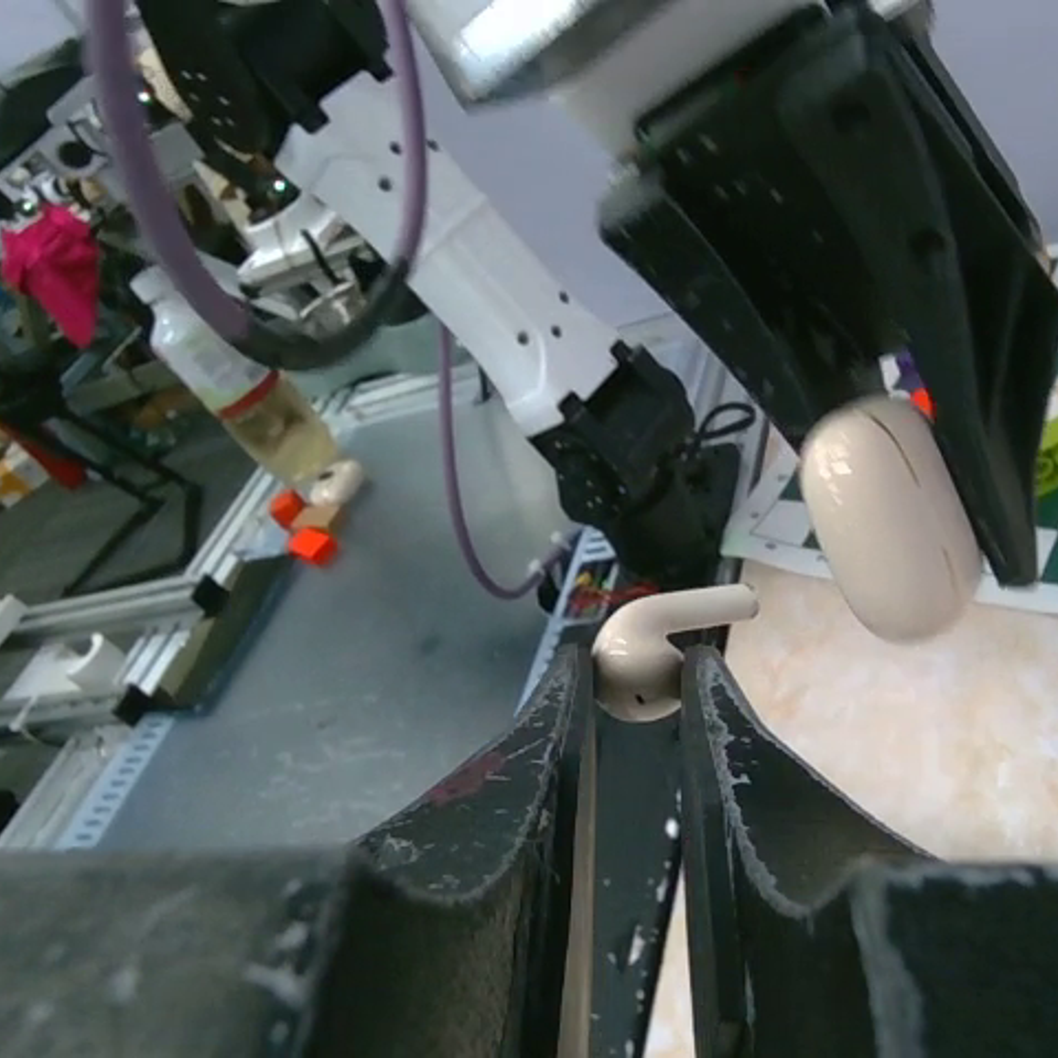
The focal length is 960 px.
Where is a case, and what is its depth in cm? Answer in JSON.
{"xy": [891, 519], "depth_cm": 20.3}
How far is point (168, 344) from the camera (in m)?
0.829
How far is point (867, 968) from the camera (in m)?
0.036
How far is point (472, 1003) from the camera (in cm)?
5.1
